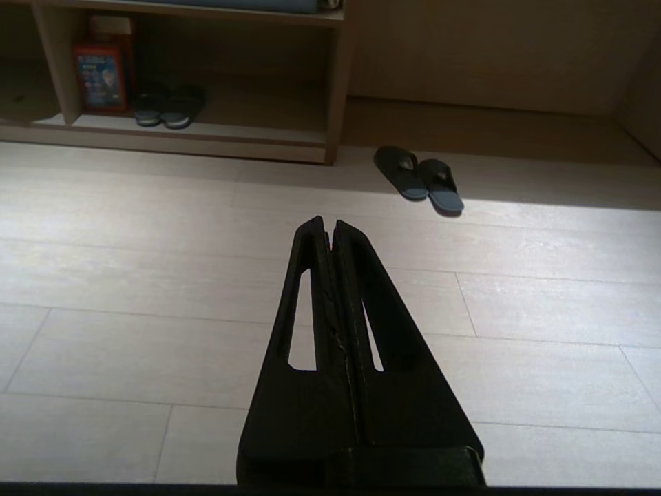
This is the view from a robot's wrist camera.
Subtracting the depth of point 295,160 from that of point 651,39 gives 0.31 meters.
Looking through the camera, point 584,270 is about 1.18 meters away.
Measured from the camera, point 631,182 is 1.54 meters away.
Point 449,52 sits 1.71 meters from the camera.
